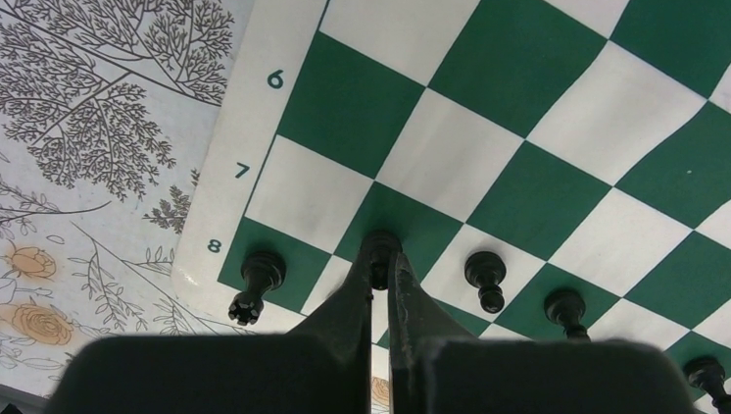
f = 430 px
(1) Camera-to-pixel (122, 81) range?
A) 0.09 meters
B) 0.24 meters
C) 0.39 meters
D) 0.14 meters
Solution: D
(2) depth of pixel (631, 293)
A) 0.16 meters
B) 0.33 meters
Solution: A
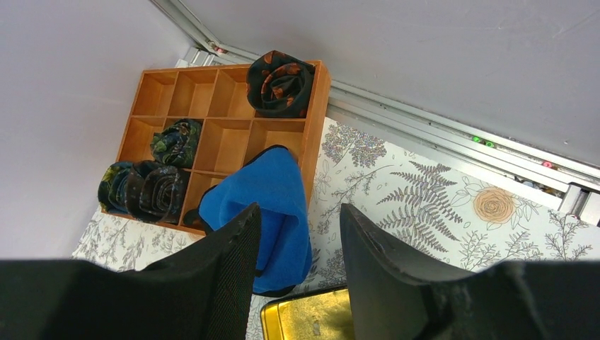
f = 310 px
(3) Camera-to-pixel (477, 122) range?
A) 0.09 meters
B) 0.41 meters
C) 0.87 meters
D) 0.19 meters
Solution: B
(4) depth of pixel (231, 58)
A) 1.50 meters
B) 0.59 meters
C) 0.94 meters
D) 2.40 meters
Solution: B
